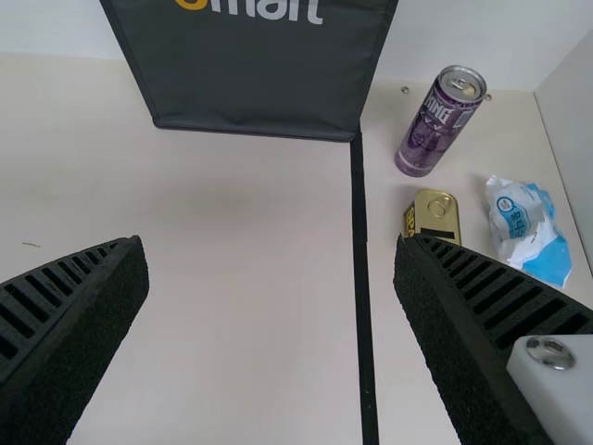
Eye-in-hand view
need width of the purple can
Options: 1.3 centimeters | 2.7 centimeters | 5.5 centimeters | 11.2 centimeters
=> 5.5 centimeters
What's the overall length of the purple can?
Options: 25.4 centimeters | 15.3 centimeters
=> 15.3 centimeters
